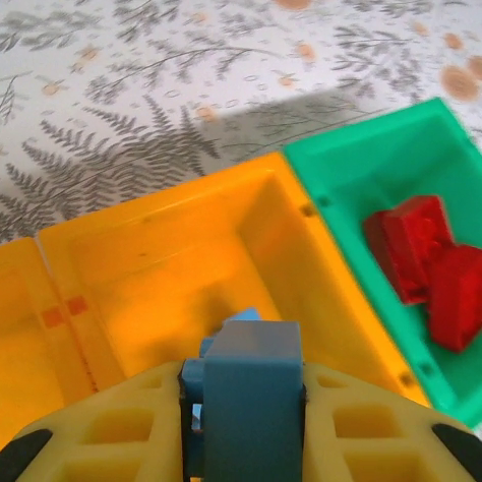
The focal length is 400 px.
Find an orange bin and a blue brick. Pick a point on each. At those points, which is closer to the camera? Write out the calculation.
Orange bin: at (147, 269), depth ≈ 23.9 cm
Blue brick: at (250, 384), depth ≈ 7.4 cm
Comparison: 7.4 < 23.9
Closer: blue brick
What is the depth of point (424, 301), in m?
0.252
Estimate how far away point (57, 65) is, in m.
0.277
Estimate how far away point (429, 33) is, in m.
0.390
